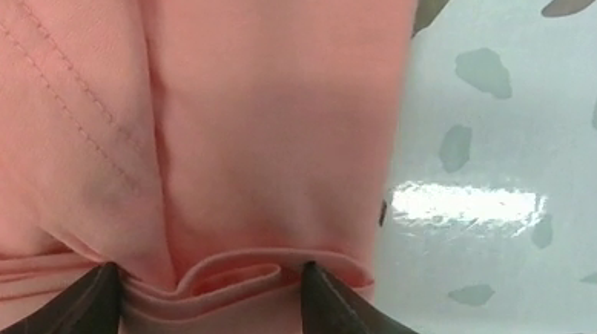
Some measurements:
Query: Exercise: find the lateral displacement from the fingertips to the pink cloth at (20,55).
[A] 40 millimeters left [B] 40 millimeters right
Result: [A]
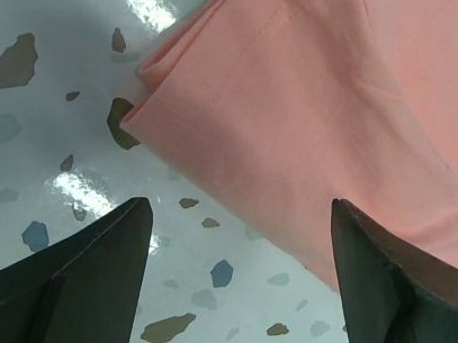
Query: Exercise: find the lateral displacement from the fingertips to the salmon-pink t-shirt at (407,60).
[A] 82 millimeters right [B] 82 millimeters left
Result: [A]
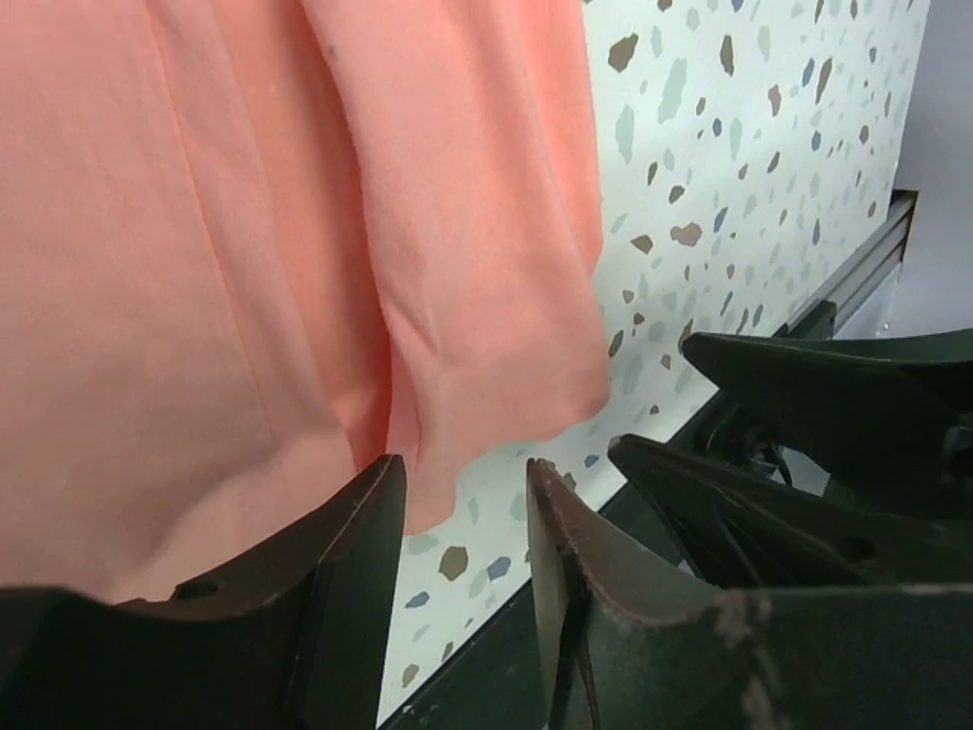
Query: Exercise: find the lateral displacement from the fingertips to the pink cloth at (301,227).
[A] 43 millimeters right [B] 43 millimeters left
Result: [B]
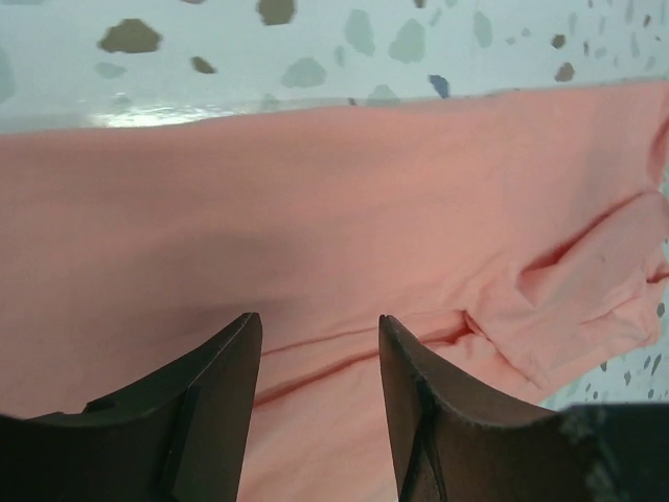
Query: Exercise: find the lateral displacement from the fingertips to the pink cloth at (500,222).
[A] 101 millimeters right [B] 101 millimeters left
Result: [A]
